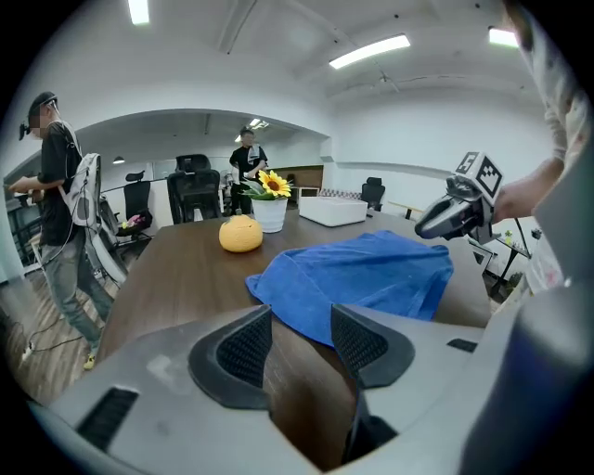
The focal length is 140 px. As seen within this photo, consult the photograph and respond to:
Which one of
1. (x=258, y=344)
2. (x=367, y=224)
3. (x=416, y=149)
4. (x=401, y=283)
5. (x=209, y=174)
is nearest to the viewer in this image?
(x=258, y=344)

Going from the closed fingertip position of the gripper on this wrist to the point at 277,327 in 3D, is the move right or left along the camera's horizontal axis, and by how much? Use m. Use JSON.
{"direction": "left", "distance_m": 0.033}

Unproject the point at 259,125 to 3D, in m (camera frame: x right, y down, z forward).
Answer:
(-1.324, -3.667, 3.779)

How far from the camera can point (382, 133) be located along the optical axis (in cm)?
222.6

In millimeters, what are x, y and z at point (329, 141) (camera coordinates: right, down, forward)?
(738, -2444, 3117)

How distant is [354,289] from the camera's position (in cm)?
20.2

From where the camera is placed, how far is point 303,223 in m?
0.531

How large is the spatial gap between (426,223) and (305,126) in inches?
133.22

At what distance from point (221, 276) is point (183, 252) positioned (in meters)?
0.153

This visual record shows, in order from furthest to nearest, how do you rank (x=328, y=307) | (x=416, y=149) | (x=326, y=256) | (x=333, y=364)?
1. (x=416, y=149)
2. (x=326, y=256)
3. (x=328, y=307)
4. (x=333, y=364)

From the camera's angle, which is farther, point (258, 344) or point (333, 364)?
point (333, 364)

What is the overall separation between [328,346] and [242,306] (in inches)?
4.53

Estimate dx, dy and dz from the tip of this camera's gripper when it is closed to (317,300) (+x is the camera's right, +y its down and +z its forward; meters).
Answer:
(0.016, 0.030, 0.066)

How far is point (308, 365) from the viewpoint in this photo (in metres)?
0.105

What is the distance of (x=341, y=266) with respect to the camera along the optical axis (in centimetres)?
26.0

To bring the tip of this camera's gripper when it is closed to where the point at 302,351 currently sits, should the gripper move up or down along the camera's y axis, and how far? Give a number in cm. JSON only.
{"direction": "down", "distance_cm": 6.1}

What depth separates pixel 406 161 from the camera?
2082 mm

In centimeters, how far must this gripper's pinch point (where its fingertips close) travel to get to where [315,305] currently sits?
6.9

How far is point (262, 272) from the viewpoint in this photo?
238mm

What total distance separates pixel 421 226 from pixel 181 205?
67.75 inches

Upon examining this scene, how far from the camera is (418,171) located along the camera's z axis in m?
2.010

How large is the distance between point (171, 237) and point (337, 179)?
3.787 meters

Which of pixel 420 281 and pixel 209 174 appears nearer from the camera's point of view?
pixel 420 281

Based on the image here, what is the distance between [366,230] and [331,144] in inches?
139.10

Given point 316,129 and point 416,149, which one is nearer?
point 416,149

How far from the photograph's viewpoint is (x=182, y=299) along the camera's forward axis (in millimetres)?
157

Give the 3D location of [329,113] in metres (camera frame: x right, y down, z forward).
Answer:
(0.709, -3.029, 2.725)
